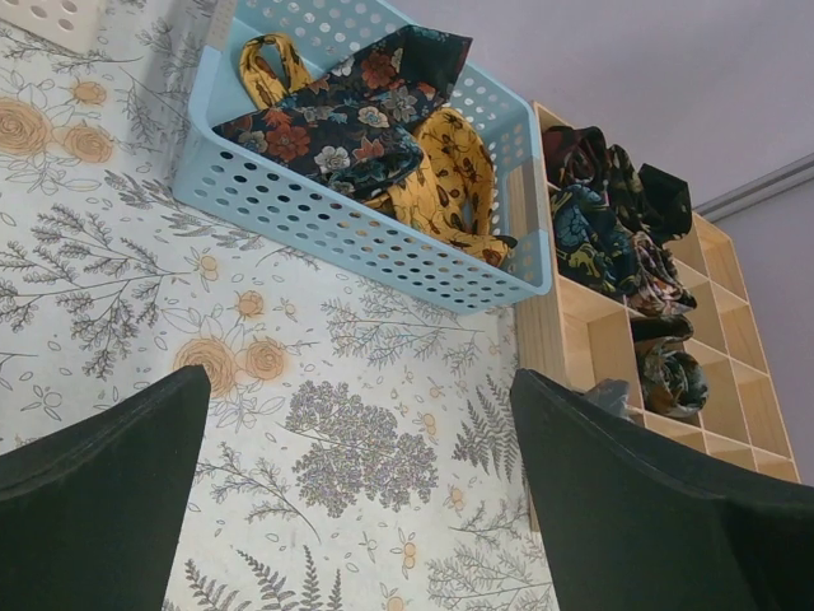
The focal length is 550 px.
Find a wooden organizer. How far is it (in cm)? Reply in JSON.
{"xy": [552, 349], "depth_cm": 48.5}
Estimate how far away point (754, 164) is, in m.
0.796
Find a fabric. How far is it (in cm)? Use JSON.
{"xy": [669, 369], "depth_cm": 54.7}
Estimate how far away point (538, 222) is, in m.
0.458
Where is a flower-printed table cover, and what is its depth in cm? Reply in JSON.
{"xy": [36, 285], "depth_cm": 29.8}
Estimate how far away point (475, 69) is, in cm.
48.3
